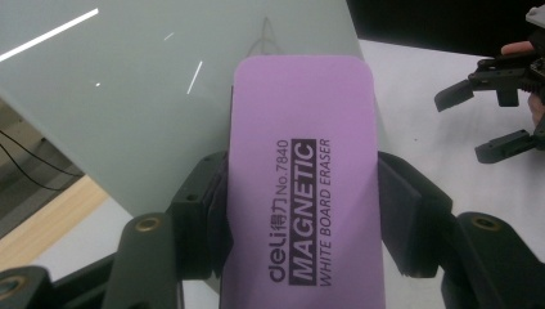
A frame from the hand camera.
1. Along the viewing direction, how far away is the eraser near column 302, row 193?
80 mm
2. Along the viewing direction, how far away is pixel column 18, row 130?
1144 mm
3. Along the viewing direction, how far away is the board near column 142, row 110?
129 mm
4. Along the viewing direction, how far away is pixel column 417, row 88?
434 mm
